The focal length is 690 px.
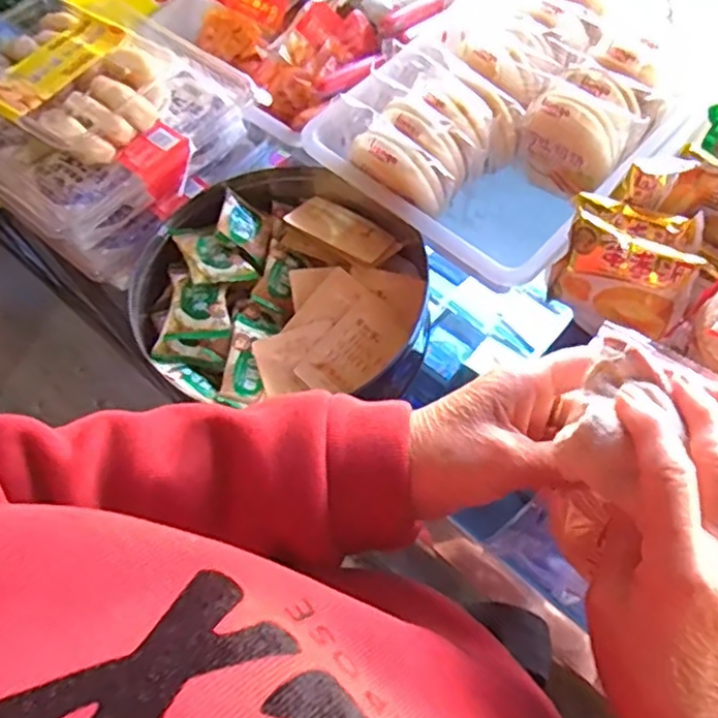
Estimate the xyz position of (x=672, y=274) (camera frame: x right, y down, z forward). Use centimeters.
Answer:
(20.9, -5.7, 44.4)

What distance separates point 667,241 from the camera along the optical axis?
0.459 metres

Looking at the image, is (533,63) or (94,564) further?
(533,63)

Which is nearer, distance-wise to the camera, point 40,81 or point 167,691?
point 167,691

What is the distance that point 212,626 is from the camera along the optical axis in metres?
0.213

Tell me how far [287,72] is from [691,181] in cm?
37.3

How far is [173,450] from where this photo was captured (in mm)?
325

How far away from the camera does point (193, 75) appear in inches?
23.68

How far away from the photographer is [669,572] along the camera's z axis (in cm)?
25.2

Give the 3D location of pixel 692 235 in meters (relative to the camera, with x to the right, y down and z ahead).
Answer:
(0.231, -0.086, 0.457)

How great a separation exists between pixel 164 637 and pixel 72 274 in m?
1.285

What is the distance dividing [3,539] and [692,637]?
0.228 meters

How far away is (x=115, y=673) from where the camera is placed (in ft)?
0.625

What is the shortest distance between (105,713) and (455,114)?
493mm

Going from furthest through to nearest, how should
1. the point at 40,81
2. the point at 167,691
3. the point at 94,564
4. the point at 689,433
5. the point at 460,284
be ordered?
the point at 460,284
the point at 40,81
the point at 689,433
the point at 94,564
the point at 167,691

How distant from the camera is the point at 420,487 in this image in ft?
1.046

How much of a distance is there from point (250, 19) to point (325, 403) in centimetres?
52.2

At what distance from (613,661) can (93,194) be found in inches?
18.90

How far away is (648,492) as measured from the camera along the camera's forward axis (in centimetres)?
26.2

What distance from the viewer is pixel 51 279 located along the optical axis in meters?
1.396

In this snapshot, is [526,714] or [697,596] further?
[526,714]

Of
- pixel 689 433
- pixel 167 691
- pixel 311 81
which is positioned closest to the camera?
pixel 167 691

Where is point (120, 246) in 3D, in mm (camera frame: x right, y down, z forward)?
(-199, -96, 592)
